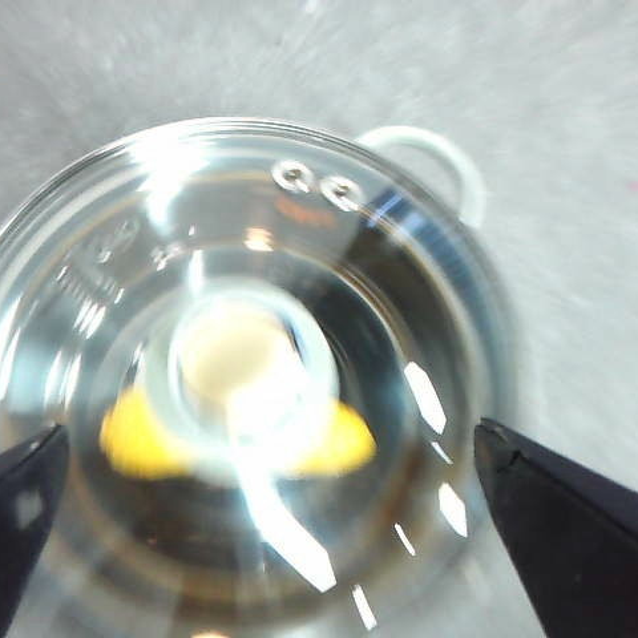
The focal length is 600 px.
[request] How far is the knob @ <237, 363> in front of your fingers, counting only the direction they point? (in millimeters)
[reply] Approximately 62 mm.
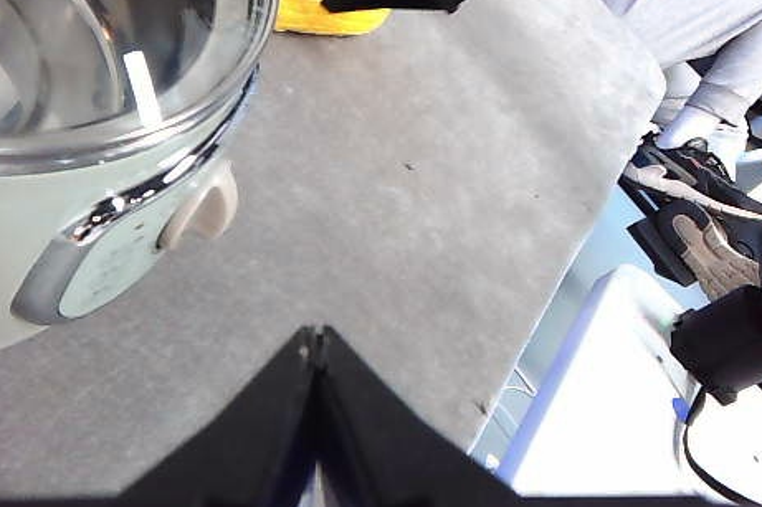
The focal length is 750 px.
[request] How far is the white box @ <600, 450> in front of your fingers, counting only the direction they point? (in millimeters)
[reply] Approximately 243 mm.
